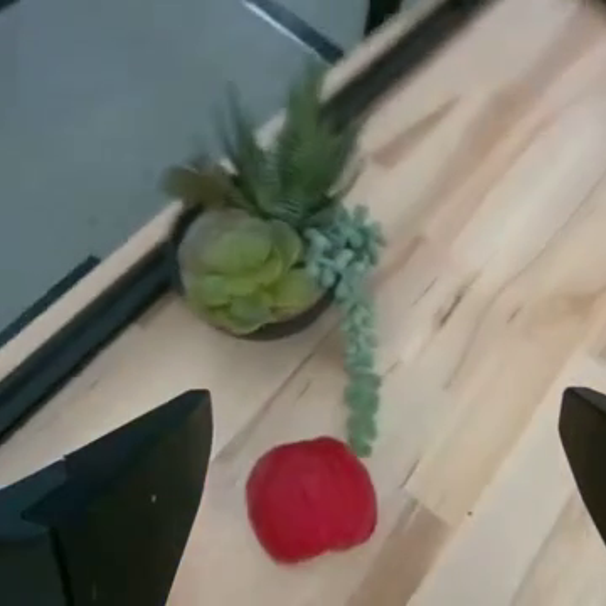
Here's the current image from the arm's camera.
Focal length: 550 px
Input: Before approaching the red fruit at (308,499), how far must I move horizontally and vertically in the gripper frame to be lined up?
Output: Go 1.1 in to the left and 4.6 in down.
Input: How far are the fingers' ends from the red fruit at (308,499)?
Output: 6.6 in from the fingertips.
